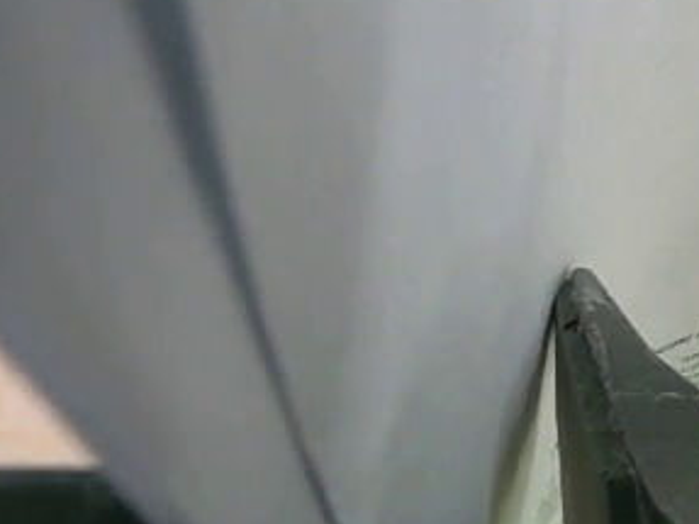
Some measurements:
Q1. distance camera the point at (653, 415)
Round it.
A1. 9 cm.

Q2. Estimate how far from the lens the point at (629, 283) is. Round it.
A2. 15 cm.

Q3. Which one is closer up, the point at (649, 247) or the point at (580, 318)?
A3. The point at (580, 318).

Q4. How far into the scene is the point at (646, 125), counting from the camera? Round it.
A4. 14 cm.

